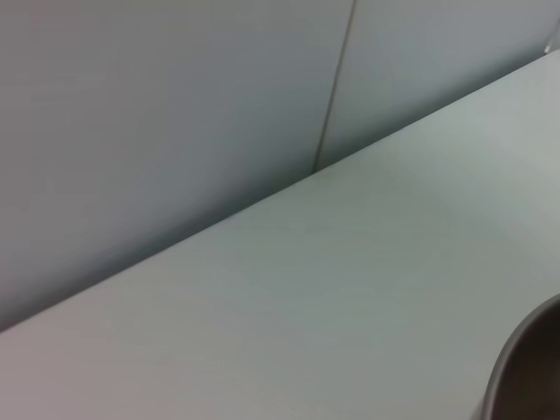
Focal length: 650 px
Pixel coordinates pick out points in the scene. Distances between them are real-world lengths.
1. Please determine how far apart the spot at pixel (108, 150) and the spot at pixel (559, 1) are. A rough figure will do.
About 0.54 m
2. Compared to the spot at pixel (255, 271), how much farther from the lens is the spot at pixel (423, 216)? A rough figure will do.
About 0.06 m
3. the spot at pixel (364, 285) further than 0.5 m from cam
No
